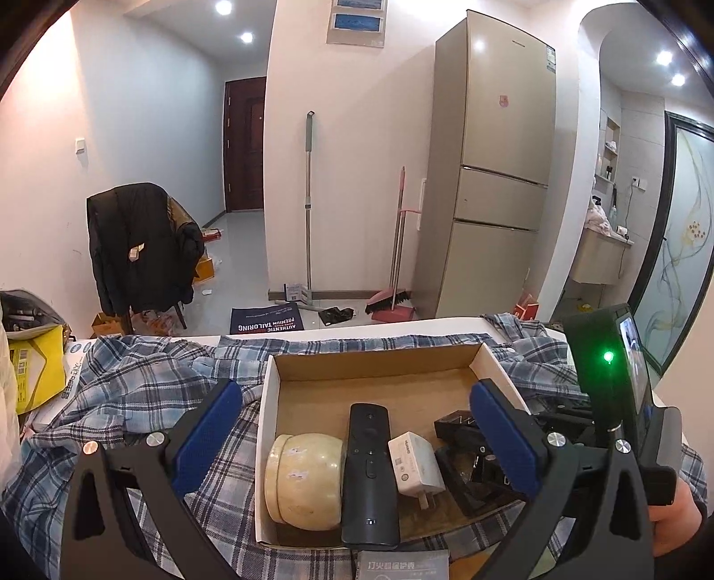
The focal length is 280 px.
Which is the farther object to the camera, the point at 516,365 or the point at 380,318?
the point at 380,318

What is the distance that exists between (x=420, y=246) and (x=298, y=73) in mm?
1277

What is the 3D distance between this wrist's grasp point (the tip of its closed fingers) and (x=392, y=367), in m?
0.170

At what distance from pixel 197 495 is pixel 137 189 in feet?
4.492

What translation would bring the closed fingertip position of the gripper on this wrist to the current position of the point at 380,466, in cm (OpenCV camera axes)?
(1.8, 8.9, 4.7)

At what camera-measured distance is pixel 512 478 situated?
0.064m

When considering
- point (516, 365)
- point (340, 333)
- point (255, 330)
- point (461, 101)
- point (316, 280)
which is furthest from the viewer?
point (316, 280)

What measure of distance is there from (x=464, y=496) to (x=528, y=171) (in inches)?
53.30

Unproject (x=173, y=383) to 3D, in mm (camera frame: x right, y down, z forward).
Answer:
(-201, 90, 241)

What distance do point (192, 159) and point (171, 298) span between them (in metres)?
2.339

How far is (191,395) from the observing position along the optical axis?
0.243m

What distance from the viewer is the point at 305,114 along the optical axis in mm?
1229

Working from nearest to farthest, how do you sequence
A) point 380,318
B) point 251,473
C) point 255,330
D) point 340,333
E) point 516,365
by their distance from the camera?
1. point 251,473
2. point 516,365
3. point 340,333
4. point 255,330
5. point 380,318

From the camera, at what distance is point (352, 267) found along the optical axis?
172.4 centimetres

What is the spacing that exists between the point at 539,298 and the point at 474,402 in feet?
5.903

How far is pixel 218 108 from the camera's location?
2.891 m

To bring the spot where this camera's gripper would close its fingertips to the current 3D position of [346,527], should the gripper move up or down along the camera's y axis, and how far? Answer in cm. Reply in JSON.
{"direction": "down", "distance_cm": 10.3}

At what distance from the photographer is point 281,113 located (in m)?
1.208

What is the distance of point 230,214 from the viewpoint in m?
3.795

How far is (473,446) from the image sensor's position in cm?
17.4

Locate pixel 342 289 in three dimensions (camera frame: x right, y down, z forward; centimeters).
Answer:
(-9.3, -7.8, 179.9)

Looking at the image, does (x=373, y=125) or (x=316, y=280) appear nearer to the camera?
(x=373, y=125)

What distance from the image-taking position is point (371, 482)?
16.3cm

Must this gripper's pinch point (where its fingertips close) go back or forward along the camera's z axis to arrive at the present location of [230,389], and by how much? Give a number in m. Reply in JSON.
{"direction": "back", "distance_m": 0.029}

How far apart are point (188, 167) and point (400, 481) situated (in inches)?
136.89

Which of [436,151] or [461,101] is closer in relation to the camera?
[461,101]

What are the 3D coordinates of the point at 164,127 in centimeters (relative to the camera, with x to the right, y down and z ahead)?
(-187.5, -169.1, 176.8)
